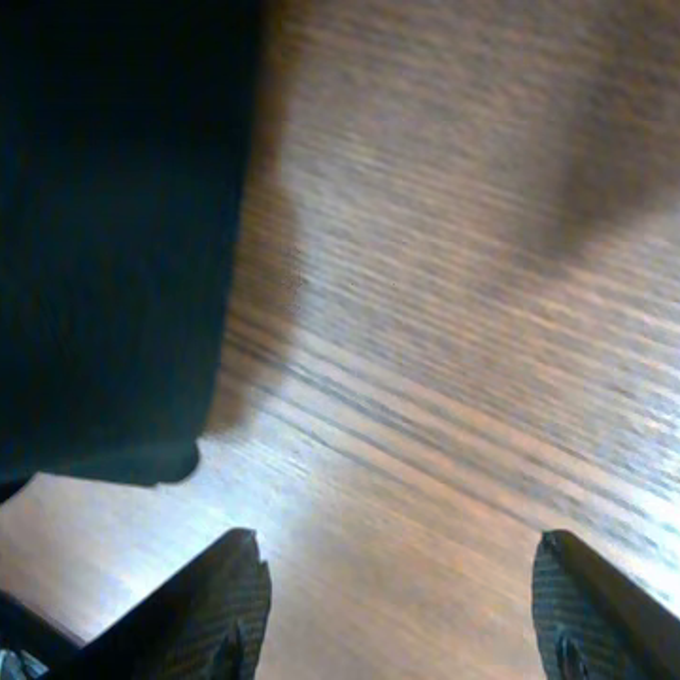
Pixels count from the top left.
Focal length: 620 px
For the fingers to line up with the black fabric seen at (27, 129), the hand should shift 62mm left.
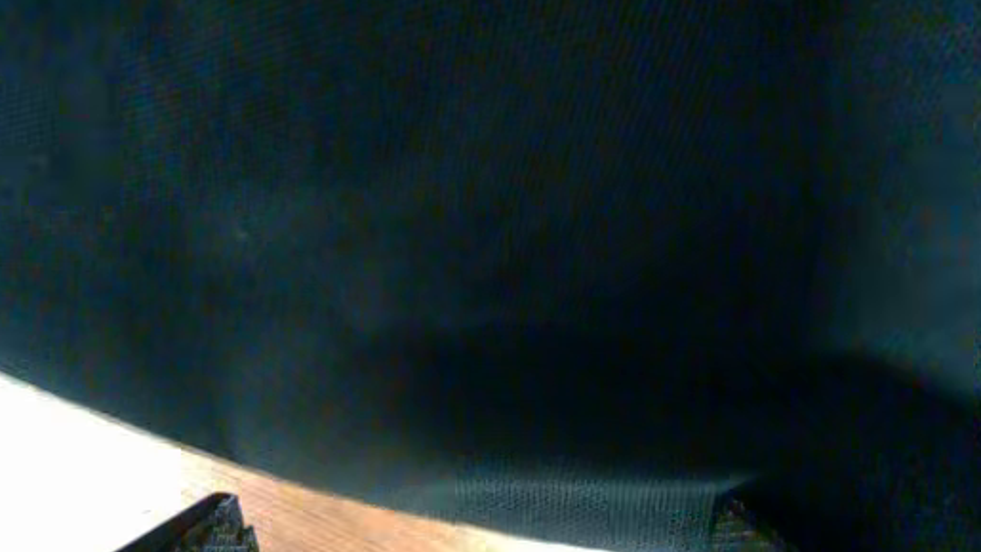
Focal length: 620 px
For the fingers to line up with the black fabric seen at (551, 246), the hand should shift 10mm right.
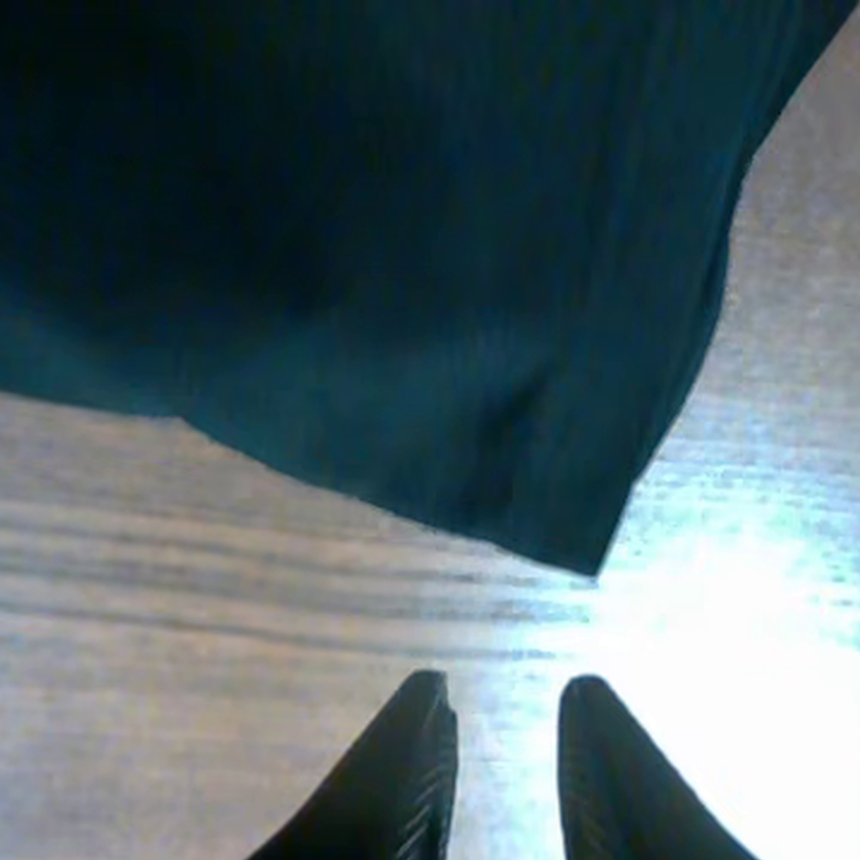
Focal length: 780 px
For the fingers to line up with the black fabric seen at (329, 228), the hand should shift 35mm left.
